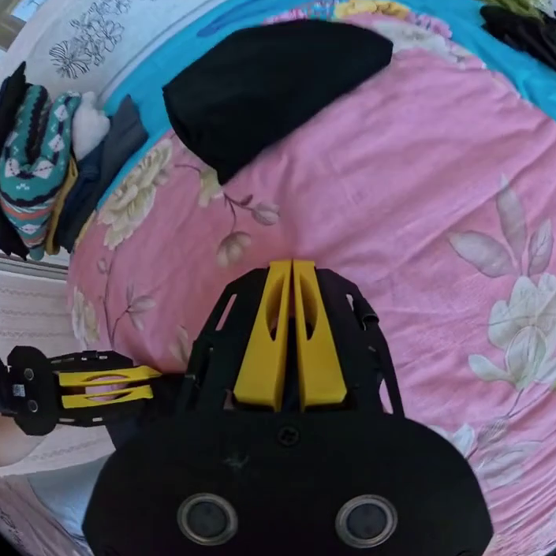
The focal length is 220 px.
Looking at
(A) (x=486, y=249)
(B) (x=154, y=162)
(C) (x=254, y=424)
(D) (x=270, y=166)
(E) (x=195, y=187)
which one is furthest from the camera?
(B) (x=154, y=162)

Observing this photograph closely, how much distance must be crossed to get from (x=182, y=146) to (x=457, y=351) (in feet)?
1.331

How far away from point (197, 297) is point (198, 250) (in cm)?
5.1

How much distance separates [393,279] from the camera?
5.99 inches

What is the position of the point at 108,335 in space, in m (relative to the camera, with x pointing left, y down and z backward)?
(0.259, 0.091, -0.276)

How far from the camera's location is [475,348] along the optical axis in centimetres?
12.1

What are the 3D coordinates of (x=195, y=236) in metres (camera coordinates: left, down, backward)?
(0.093, -0.045, -0.234)

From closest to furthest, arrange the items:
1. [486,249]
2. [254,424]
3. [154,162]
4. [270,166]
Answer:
[254,424]
[486,249]
[270,166]
[154,162]

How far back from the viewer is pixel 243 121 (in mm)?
177

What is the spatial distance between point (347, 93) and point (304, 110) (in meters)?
0.054

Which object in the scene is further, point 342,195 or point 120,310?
point 120,310

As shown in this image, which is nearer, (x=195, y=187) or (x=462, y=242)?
(x=462, y=242)

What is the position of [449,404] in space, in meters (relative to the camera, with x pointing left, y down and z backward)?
(-0.133, 0.103, -0.124)

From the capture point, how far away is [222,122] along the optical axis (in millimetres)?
177

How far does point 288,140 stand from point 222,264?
0.142 m

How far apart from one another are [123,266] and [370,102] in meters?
0.377

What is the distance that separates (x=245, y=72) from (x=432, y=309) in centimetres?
30.5

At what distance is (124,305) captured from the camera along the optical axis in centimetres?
26.9

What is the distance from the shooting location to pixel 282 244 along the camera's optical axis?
0.191 metres

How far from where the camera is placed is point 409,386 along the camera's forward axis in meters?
0.139

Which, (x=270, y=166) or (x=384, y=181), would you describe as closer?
(x=384, y=181)

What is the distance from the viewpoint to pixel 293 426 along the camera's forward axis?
0.049m

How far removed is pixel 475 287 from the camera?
0.125 m
